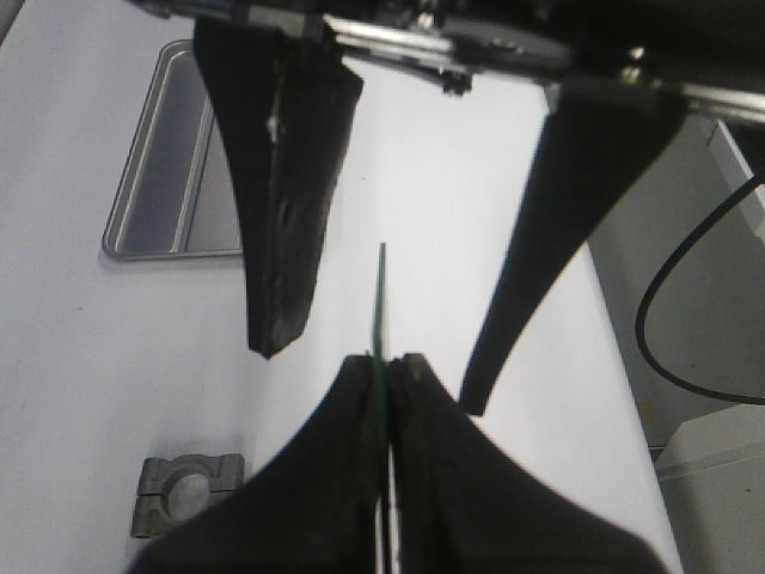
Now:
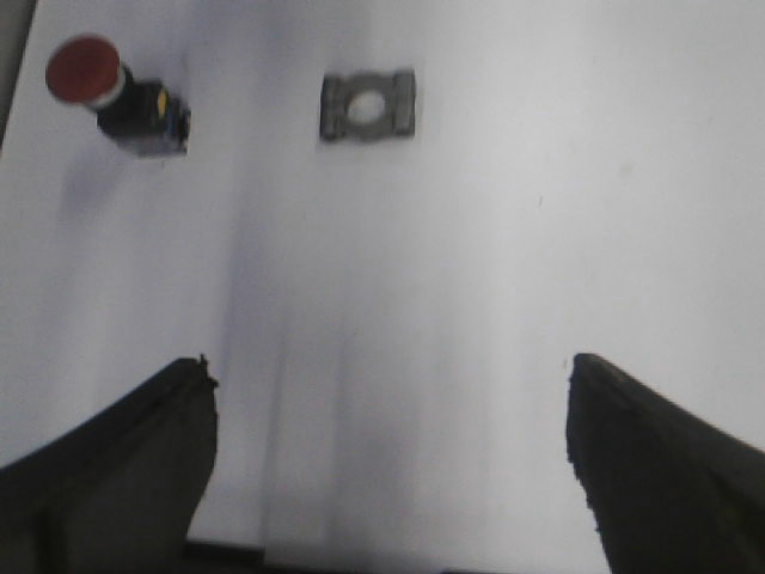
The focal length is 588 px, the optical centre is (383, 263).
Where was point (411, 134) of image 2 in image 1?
hidden
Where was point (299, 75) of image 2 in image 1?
[118, 454]
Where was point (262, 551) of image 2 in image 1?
out of view
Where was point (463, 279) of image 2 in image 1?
out of view
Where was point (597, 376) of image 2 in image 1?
on the gripper
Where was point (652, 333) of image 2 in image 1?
out of view
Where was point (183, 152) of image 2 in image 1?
out of view
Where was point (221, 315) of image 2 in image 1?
out of view
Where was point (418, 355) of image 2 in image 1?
out of view
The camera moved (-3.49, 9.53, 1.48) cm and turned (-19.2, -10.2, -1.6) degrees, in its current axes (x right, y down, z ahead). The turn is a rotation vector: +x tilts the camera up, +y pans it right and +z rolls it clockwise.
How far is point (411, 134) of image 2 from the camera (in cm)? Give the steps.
In image 1: hidden, so can't triangulate
Depth by eye ≈ 31.6 cm
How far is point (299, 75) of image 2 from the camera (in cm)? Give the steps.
In image 1: (118, 454)
Lens distortion: small
With the camera's turn undone = (118, 454) rotated by (19.2, 10.2, 1.6) degrees = (243, 240)
Disparity in y = 240 - 75 = 165 px
Pixels from centre = 240 - 263 = -23 px
Depth = (focal length · move down - pixels from centre · move ahead) / disparity = (588 · 9.53 - (-23) · 1.48) / 165 = (5603.64 - (-34.04)) / 165 = 5637.68 / 165 = 34.2 cm
